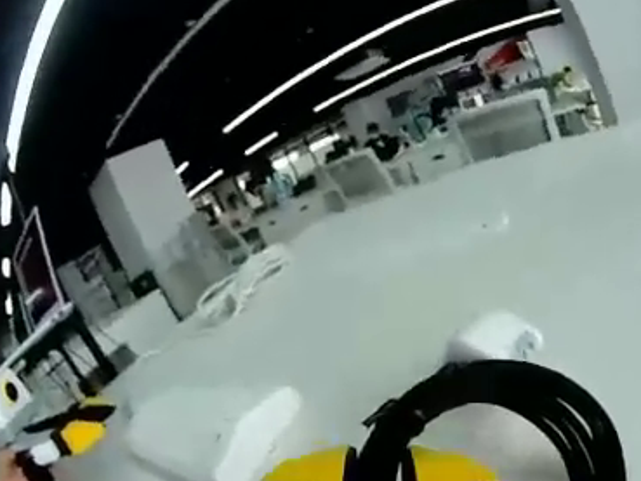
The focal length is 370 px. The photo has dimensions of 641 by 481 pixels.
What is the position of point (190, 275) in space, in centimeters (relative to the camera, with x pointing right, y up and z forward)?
(-159.3, -38.0, 427.9)

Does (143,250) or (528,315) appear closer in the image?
(528,315)

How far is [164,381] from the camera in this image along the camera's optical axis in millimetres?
526

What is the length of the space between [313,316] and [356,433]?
10.50 inches

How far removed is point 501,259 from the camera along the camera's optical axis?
38.0 centimetres

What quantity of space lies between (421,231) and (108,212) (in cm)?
517.9

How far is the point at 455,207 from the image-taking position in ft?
2.015

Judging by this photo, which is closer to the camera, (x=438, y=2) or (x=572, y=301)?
(x=572, y=301)

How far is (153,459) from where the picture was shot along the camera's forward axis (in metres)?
0.268

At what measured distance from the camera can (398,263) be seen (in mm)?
514

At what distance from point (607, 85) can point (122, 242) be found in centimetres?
566.4

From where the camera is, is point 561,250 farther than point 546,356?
Yes

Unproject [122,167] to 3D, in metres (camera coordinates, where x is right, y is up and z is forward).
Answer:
(-2.722, 1.056, 4.456)

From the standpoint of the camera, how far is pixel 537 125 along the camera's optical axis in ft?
4.287

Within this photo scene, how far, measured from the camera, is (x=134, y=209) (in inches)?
173.87

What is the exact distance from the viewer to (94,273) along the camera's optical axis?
15.305ft

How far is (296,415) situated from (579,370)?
209 mm

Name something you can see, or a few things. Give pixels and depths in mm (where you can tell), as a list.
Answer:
- strip [211, 434]: 227 mm
- white charger block [494, 337]
